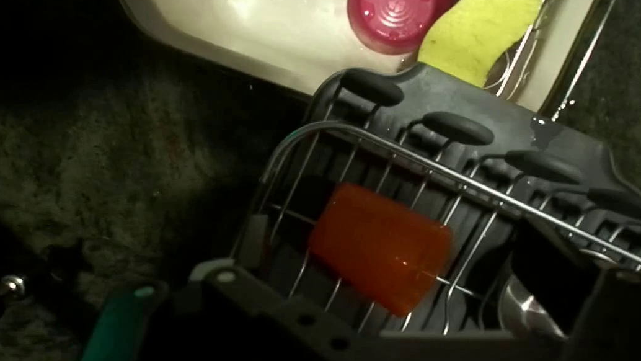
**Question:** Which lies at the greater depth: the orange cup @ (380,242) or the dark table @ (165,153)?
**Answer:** dark table

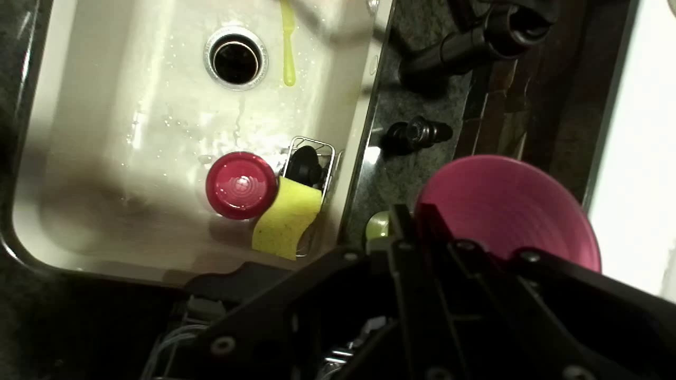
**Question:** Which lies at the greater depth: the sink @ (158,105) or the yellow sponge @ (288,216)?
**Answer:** sink

